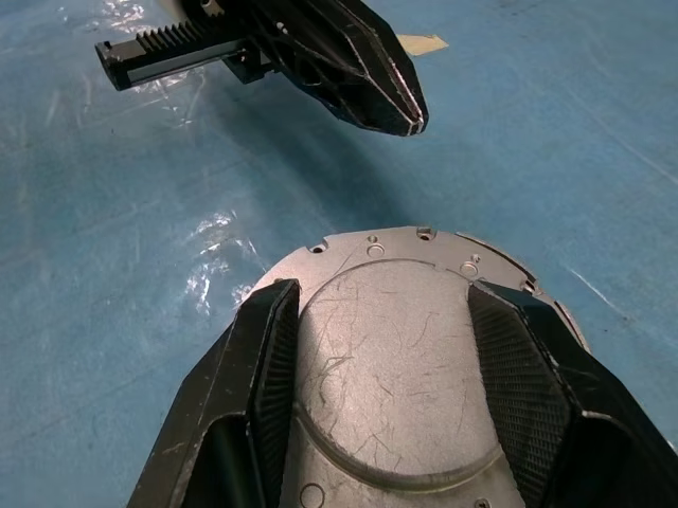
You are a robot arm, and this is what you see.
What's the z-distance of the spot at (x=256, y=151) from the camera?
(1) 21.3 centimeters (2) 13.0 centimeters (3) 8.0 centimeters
(1)
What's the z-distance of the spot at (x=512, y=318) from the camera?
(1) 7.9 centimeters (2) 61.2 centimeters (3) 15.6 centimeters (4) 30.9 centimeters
(1)
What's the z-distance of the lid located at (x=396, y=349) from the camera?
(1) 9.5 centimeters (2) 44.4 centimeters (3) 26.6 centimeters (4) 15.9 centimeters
(1)
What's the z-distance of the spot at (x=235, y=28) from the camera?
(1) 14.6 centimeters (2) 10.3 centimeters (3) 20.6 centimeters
(1)
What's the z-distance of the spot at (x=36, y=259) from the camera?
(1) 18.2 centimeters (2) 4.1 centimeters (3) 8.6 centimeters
(1)
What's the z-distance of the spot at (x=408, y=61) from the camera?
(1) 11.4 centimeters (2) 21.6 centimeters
(1)
